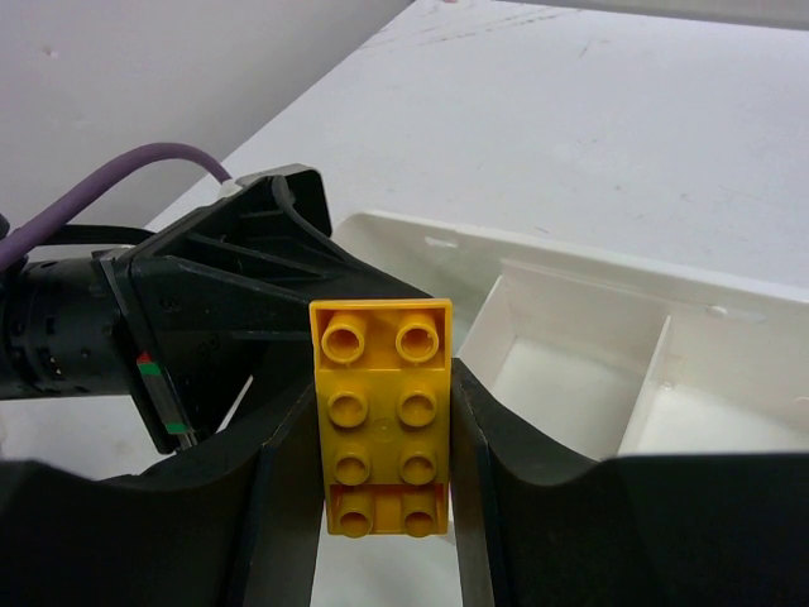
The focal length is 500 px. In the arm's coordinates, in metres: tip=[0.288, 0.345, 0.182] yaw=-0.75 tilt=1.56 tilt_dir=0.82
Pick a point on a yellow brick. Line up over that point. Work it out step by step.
Yellow brick: pixel (383, 350)
Where the gripper would land: (492, 522)
Error right in the picture ≈ 0.009 m (as if seen from straight overhead; perspective puts the point's pixel left of the landing spot)
Error up in the picture ≈ -0.014 m (as if seen from straight overhead; perspective puts the point's pixel above the landing spot)
Picture right, in the arm's axes = (cos(yaw), sin(yaw)) = (cos(-0.75), sin(-0.75)) = (0.732, -0.682)
Picture up, in the arm's axes = (-sin(yaw), cos(yaw)) = (0.682, 0.732)
Move = error right * picture right + error up * picture up = 0.009 * (0.732, -0.682) + (-0.014) * (0.682, 0.732) = (-0.003, -0.016) m
Target = tip + move = (0.288, 0.345) + (-0.003, -0.016) = (0.285, 0.329) m
Length of the move = sqrt((-0.003)^2 + (-0.016)^2) = 0.016 m
Lined up before moving (within 0.02 m)? 0.016 < 0.02, so yes
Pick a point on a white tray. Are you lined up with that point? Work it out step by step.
White tray: pixel (625, 354)
Where the gripper would land: (492, 522)
Error right in the picture ≈ 0.087 m
Error up in the picture ≈ 0.074 m
Picture right, in the arm's axes = (cos(yaw), sin(yaw)) = (cos(-0.75), sin(-0.75)) = (0.732, -0.682)
Picture up, in the arm's axes = (-sin(yaw), cos(yaw)) = (0.682, 0.732)
Move = error right * picture right + error up * picture up = 0.087 * (0.732, -0.682) + 0.074 * (0.682, 0.732) = (0.114, -0.005) m
Target = tip + move = (0.288, 0.345) + (0.114, -0.005) = (0.402, 0.340) m
Length of the move = sqrt(0.114^2 + (-0.005)^2) = 0.114 m
Lined up (within 0.02 m)? 0.114 >= 0.02, so no
